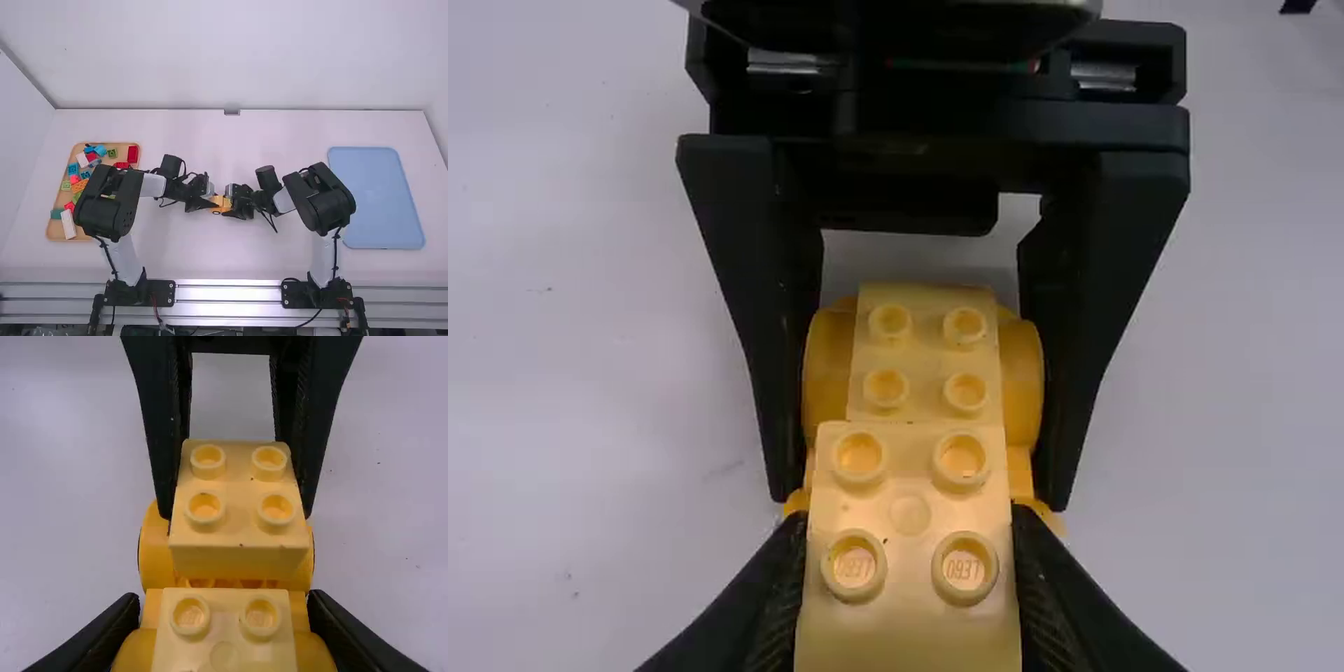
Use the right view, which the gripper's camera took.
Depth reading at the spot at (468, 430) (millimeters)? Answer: 145 millimetres
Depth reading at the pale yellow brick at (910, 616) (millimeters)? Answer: 77 millimetres
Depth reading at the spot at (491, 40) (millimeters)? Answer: 248 millimetres
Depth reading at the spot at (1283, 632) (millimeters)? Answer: 126 millimetres
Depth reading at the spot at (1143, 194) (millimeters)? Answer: 103 millimetres
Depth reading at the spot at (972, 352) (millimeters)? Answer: 113 millimetres
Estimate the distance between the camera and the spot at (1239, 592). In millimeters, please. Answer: 131 millimetres
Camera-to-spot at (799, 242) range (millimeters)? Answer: 121 millimetres
